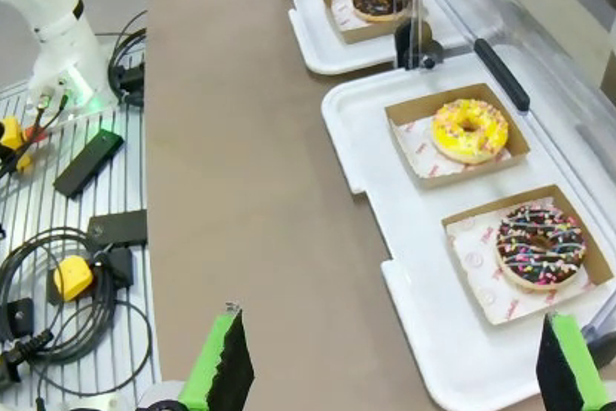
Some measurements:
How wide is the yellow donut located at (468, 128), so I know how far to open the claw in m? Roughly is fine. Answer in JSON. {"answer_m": 0.09}
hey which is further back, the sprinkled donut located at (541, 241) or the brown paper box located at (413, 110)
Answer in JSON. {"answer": "brown paper box"}
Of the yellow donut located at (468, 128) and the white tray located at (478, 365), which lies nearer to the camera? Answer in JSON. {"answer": "white tray"}
